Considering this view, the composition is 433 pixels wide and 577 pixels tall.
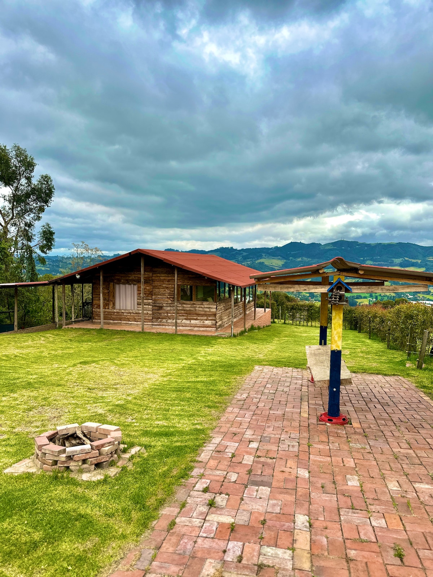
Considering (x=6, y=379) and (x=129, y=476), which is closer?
(x=129, y=476)

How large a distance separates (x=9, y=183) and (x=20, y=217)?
268 centimetres

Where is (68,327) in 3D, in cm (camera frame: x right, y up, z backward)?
(-820, -219, -1930)

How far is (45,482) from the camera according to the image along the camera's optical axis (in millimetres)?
4297

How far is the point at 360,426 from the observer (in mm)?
6211

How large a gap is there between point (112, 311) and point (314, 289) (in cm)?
1405

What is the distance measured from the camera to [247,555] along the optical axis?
3211 millimetres

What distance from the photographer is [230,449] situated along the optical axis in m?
5.28

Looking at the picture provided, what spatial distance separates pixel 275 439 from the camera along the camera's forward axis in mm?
5676

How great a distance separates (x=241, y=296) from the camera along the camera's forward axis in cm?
2491

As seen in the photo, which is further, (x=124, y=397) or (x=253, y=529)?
(x=124, y=397)

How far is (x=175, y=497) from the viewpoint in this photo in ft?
13.4

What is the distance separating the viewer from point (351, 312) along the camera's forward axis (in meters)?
29.0

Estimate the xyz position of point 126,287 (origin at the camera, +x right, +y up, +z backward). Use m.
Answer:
(-5.10, 0.07, -19.70)

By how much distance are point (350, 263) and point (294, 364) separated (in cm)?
566

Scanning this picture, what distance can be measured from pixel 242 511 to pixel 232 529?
1.03 ft

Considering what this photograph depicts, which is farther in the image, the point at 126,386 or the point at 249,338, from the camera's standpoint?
the point at 249,338

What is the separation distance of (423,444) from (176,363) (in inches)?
290

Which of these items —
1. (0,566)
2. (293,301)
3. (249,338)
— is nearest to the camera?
(0,566)

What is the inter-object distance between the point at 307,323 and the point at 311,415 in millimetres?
24019

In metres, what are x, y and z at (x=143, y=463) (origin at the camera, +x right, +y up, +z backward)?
(-1.00, -2.41, -4.77)

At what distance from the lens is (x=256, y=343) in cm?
1605

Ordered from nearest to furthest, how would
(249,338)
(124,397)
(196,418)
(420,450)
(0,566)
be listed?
(0,566) → (420,450) → (196,418) → (124,397) → (249,338)
